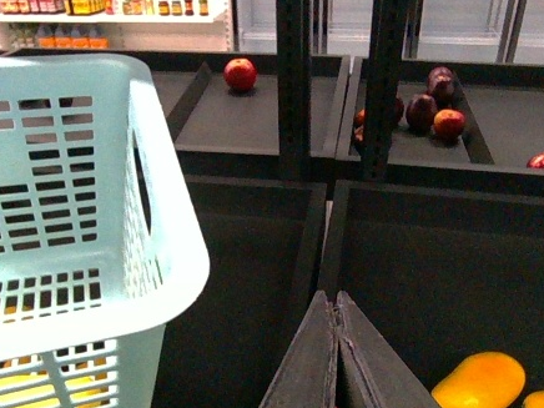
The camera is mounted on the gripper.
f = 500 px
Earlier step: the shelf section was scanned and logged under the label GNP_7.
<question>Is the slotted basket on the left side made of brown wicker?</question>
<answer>No, it's pale, smooth and plastic-looking.</answer>
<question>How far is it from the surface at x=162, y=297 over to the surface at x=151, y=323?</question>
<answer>0.014 metres</answer>
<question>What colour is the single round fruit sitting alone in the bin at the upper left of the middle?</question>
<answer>The lone round fruit is red.</answer>
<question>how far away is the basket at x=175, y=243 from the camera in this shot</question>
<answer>0.240 metres</answer>
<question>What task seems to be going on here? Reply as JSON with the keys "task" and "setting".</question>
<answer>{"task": "moving produce between a basket and display bins", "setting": "grocery store"}</answer>
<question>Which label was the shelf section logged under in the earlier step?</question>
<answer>The shelf section was logged under the label GNP_7.</answer>
